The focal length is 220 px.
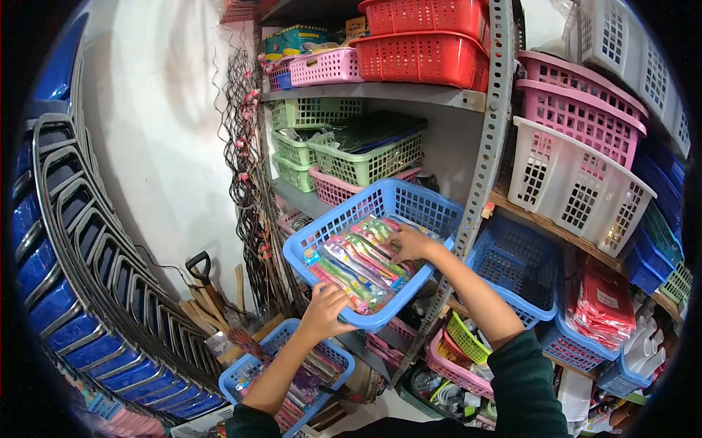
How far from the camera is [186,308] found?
0.80 m

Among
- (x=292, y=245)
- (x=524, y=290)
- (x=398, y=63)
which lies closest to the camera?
(x=398, y=63)

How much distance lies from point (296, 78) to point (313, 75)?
0.269ft

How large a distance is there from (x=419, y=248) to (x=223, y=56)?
105.2 centimetres

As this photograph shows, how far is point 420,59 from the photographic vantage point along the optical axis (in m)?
0.28

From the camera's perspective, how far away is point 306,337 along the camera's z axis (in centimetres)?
35.0

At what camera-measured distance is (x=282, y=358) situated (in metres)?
0.34

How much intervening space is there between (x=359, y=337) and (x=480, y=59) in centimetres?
147.1

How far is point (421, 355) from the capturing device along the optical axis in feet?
2.60

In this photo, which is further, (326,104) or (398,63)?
(326,104)

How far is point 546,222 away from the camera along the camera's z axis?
0.32 m

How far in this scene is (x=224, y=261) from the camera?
110.4 cm

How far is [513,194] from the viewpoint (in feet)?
1.16

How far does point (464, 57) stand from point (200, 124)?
3.197 ft

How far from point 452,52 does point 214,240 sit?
4.060ft

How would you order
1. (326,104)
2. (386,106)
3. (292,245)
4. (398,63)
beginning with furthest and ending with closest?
(386,106) > (326,104) > (292,245) > (398,63)

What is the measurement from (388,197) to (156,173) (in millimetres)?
1004

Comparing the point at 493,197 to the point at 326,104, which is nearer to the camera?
the point at 493,197

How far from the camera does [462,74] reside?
276 millimetres

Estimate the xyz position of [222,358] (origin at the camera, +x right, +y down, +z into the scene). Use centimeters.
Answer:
(-74.4, 79.2, 89.5)

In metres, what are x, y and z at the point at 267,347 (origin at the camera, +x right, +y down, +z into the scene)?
(-0.317, 0.468, 0.656)

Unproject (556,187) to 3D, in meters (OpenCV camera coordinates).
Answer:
(0.358, -0.053, 0.276)

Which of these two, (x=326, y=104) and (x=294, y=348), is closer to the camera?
(x=294, y=348)
